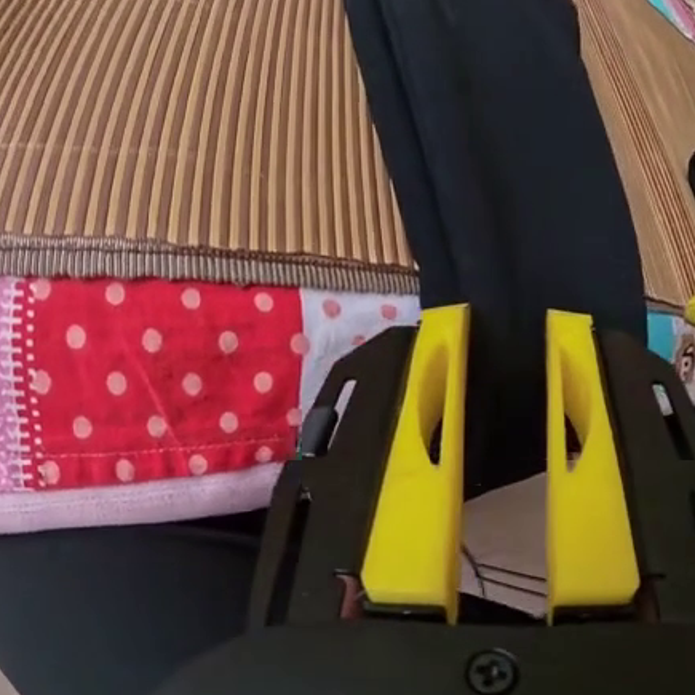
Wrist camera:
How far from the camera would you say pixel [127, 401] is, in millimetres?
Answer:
203 mm or so.
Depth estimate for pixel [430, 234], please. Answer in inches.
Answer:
Looks like 10.3 in.
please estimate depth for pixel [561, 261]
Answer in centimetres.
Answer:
Looks like 28.4 cm.
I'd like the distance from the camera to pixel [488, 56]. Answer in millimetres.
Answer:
Depth: 299 mm.
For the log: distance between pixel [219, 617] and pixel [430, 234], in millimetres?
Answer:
Roughly 235 mm in a straight line.
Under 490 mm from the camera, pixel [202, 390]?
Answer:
yes
